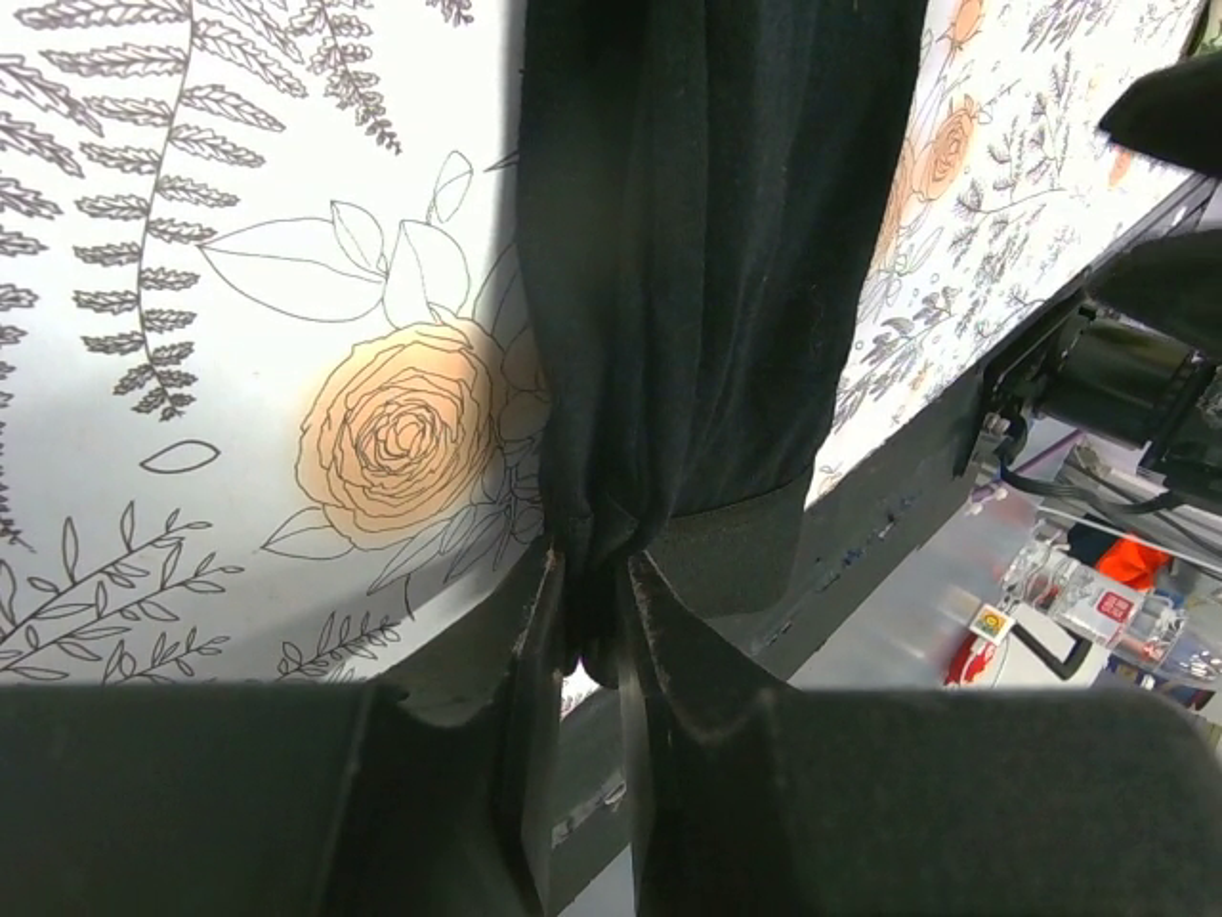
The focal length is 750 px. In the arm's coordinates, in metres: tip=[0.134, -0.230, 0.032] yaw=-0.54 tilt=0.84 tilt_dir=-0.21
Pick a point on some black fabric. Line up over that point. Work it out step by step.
Black fabric: at (711, 142)
Going straight down, the gripper lands at: (533, 518)
Gap right in the image: about 0.023 m
Gap up in the image: about 0.074 m
Image right, in the arm's axes = (cos(yaw), sin(yaw)) = (cos(-0.54), sin(-0.54)) = (0.858, -0.514)
Image up, in the arm's axes = (-sin(yaw), cos(yaw)) = (0.514, 0.858)
Move = gap right * image right + gap up * image up = 0.023 * (0.858, -0.514) + 0.074 * (0.514, 0.858) = (0.058, 0.052) m
Target = tip + move = (0.134, -0.230) + (0.058, 0.052) = (0.192, -0.178) m
Length of the move = sqrt(0.058^2 + 0.052^2) = 0.078 m
Lined up before moving (within 0.02 m)? 0.078 >= 0.02, so no
